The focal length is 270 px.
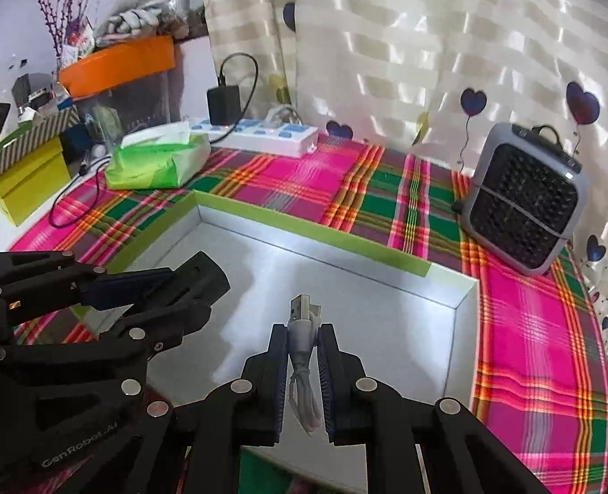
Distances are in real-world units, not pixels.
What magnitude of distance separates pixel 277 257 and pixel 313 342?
11.0cm

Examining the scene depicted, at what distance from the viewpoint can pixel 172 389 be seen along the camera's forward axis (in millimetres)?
134

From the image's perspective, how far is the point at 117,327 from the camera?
0.089m

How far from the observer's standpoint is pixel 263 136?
0.359m

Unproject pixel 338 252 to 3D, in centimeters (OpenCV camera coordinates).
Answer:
(2.5, 0.4, 19.9)

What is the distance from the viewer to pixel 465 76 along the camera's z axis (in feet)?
0.854

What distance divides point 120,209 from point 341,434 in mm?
324

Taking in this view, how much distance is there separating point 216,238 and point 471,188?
24.9 cm

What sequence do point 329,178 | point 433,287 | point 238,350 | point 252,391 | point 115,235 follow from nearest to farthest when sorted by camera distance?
point 252,391 < point 238,350 < point 433,287 < point 115,235 < point 329,178

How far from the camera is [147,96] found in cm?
42.6

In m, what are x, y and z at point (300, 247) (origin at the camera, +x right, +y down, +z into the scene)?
(-0.003, 0.000, 0.212)

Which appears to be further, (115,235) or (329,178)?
(329,178)

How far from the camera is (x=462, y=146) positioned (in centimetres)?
34.5

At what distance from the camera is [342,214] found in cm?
26.8

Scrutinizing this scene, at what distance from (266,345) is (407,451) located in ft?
0.407

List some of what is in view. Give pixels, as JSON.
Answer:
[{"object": "white USB cable", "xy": [301, 321]}]

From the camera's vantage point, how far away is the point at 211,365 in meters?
0.148

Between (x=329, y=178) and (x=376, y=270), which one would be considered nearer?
(x=376, y=270)
